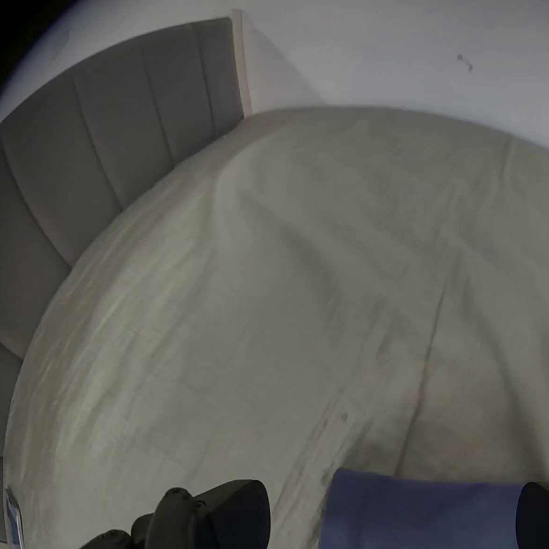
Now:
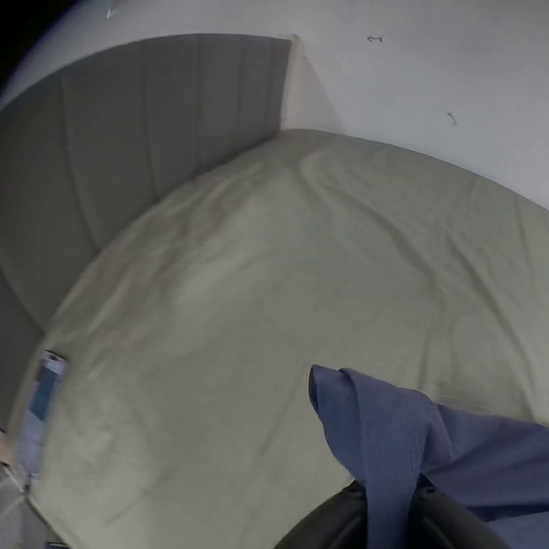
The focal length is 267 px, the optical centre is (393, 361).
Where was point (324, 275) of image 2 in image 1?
[172, 439]
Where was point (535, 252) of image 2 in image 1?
out of view
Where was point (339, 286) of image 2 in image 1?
[190, 469]
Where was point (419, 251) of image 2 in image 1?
[373, 329]
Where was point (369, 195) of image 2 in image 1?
[307, 197]
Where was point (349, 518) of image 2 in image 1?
on the gripper
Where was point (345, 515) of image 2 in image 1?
on the gripper
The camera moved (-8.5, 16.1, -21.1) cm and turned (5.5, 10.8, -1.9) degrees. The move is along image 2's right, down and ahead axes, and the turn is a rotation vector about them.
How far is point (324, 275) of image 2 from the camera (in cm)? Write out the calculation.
Match in image 1: (172, 439)
Lens distortion: too large to triangulate
Estimated depth ≈ 30.7 cm
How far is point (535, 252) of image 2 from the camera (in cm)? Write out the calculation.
Match in image 1: out of view, so can't triangulate
Estimated depth ≈ 52.5 cm
